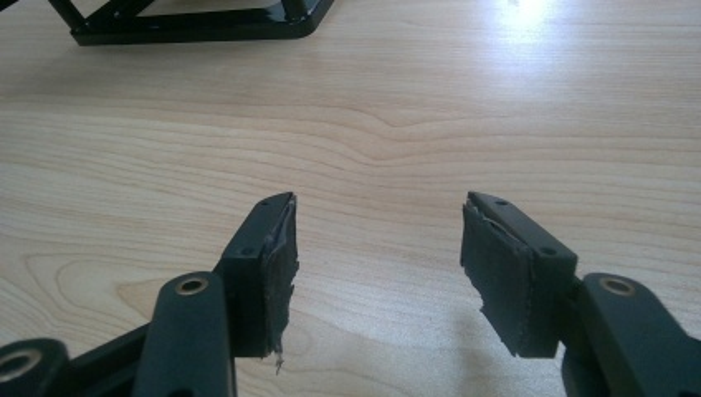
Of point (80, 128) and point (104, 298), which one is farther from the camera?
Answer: point (80, 128)
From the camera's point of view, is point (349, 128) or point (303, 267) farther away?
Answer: point (349, 128)
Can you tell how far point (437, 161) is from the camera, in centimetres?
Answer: 17.8
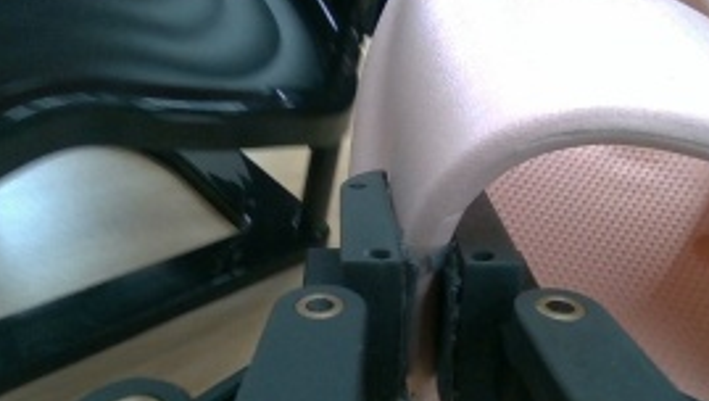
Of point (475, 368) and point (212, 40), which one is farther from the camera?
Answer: point (212, 40)
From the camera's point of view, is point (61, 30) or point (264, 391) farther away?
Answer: point (61, 30)
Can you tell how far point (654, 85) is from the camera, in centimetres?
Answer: 9.1
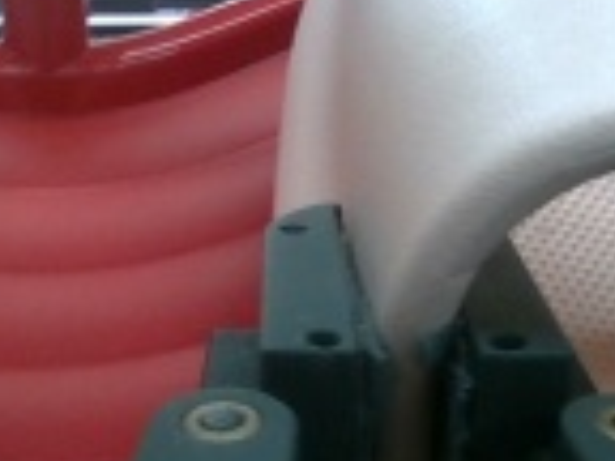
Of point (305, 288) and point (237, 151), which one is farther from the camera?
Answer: point (237, 151)
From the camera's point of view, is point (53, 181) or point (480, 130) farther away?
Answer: point (53, 181)
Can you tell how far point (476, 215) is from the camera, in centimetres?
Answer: 8.9
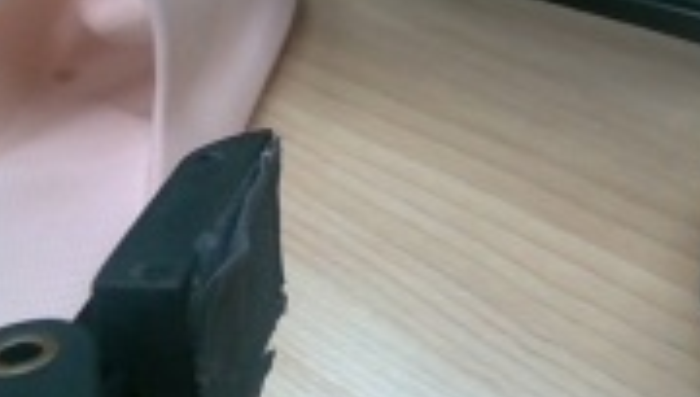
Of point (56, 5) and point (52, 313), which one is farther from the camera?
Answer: point (56, 5)
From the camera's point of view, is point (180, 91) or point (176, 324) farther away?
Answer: point (180, 91)
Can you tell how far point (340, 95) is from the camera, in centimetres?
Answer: 32.5
